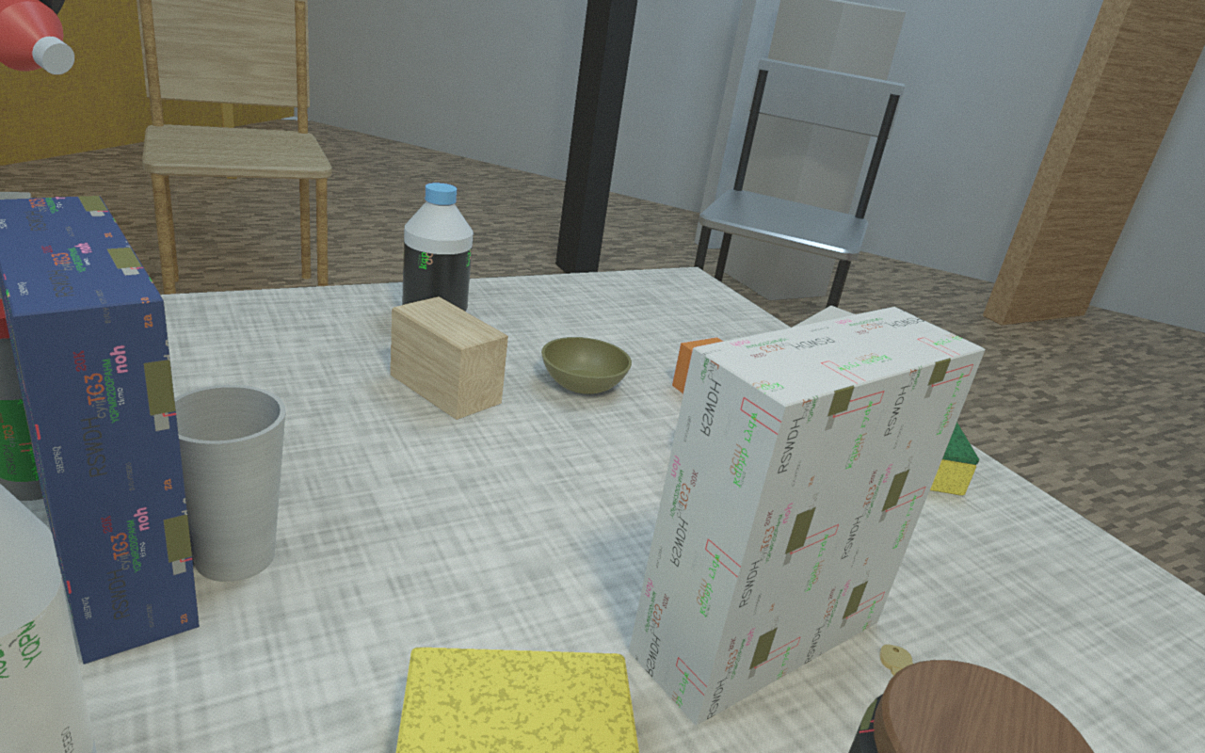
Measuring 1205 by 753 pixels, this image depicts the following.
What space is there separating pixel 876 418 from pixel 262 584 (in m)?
0.369

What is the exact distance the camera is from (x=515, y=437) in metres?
0.684

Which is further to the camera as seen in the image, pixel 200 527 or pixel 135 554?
pixel 200 527

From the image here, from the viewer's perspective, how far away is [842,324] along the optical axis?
0.453 m

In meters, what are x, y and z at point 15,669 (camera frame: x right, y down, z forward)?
(-0.224, 0.112, 0.313)

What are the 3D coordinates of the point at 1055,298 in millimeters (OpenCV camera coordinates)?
(1814, -311, 3278)

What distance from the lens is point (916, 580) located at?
1.936ft

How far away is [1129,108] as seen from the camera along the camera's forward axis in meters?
2.923

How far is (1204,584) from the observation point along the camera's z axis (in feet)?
6.009

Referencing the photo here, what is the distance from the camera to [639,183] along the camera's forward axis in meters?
4.087

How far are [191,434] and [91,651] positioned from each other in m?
0.126

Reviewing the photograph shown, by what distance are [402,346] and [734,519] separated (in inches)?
16.33

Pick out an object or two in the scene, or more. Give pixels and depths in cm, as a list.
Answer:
- block (448, 357): 67.7 cm
- bottle (437, 250): 80.2 cm

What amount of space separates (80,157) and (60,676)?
3793 millimetres

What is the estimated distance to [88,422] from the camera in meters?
0.373

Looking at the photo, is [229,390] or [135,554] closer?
[135,554]

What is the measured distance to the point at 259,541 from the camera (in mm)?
490

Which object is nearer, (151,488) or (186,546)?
(151,488)
